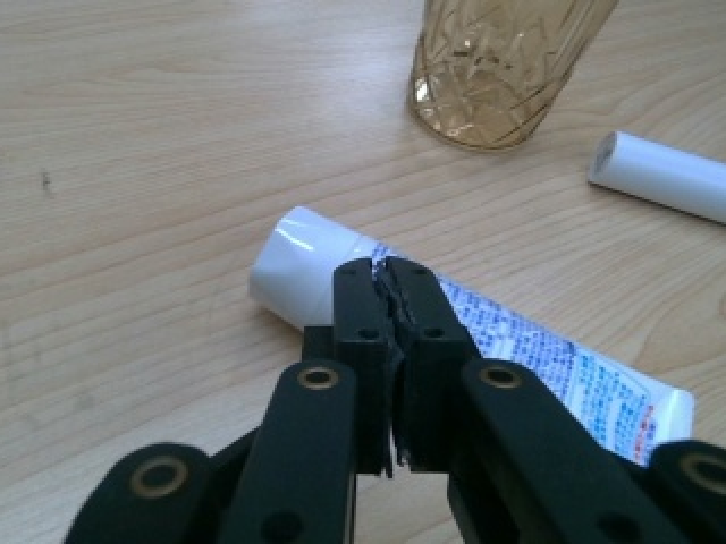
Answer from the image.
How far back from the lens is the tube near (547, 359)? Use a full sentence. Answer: Along the camera's viewing axis, the tube near (547, 359) is 15.9cm out.
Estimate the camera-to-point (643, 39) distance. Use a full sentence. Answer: Point (643, 39) sits 33.8cm from the camera.
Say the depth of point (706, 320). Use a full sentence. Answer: Point (706, 320) lies at roughly 21.4cm from the camera.
